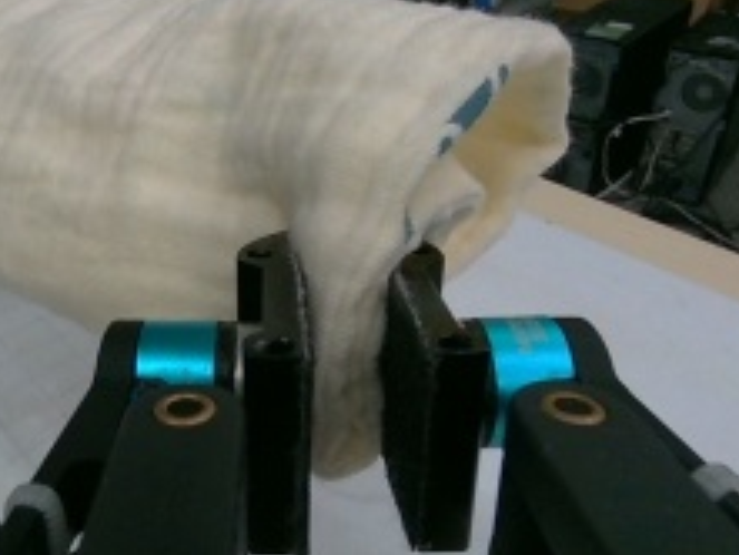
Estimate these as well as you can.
**Question:** is the cloth at <51, 132> further away than 30 cm from cam
**Answer:** No.

**Question:** is the surface at <486, 272> further away than 20 cm from cam
**Answer:** Yes.

**Question:** is the surface at <239, 182> further away than 9 cm from cam
**Answer:** Yes.

**Question:** is the surface at <295, 282> further away than 5 cm from cam
**Answer:** Yes.

**Question:** is the surface at <503, 208> further away than 30 cm from cam
**Answer:** No.

